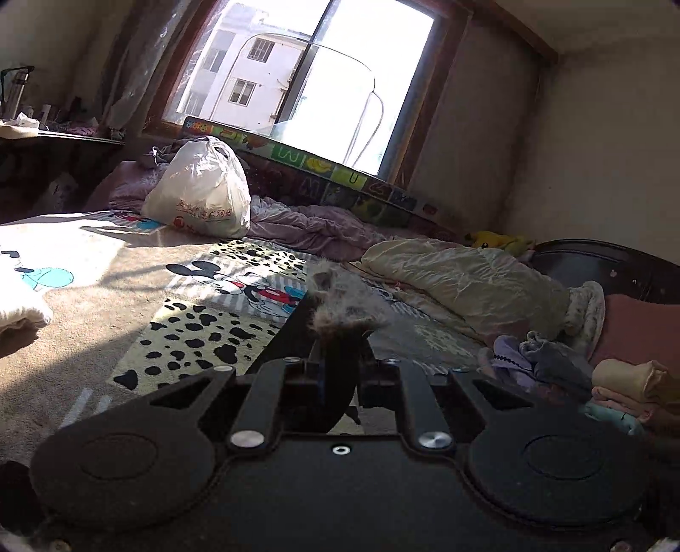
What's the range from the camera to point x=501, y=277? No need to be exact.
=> 98 centimeters.
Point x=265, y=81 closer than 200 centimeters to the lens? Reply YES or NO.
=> YES.
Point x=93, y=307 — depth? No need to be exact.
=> 35 centimeters.
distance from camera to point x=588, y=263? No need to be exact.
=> 112 centimeters.
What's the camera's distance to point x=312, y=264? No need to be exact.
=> 108 centimeters.
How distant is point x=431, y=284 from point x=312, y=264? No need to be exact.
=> 41 centimeters.
